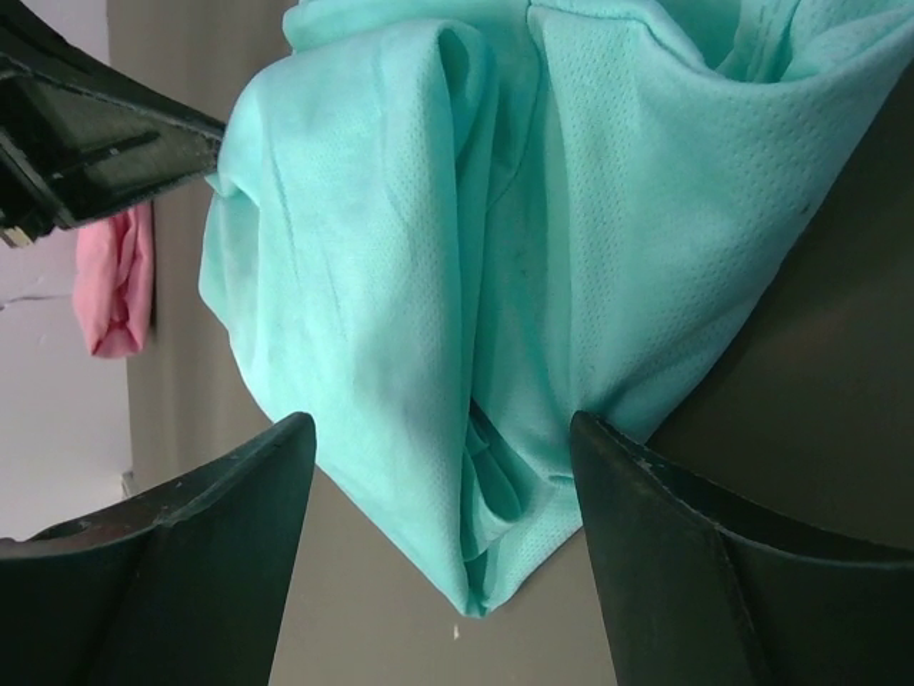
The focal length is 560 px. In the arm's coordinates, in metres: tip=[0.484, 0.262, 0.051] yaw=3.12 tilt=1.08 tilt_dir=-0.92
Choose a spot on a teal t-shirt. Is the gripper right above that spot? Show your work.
Teal t-shirt: pixel (429, 257)
Spot straight below the gripper: (455, 421)
Error right in the image ≈ 0.000 m
Error up in the image ≈ 0.043 m
Image right, in the arm's axes = (cos(yaw), sin(yaw)) = (cos(3.12), sin(3.12)) = (-1.000, 0.022)
Image up, in the arm's axes = (-sin(yaw), cos(yaw)) = (-0.022, -1.000)
Move = error right × image right + error up × image up = 0.000 × (-1.000, 0.022) + 0.043 × (-0.022, -1.000) = (-0.001, -0.043) m
Goal = tip + move = (0.484, 0.262) + (-0.001, -0.043) = (0.483, 0.219) m
Distance to move = √((-0.001)² + (-0.043)²) = 0.043 m
Lined up (within 0.02 m)? 0.043 ≥ 0.02, so no
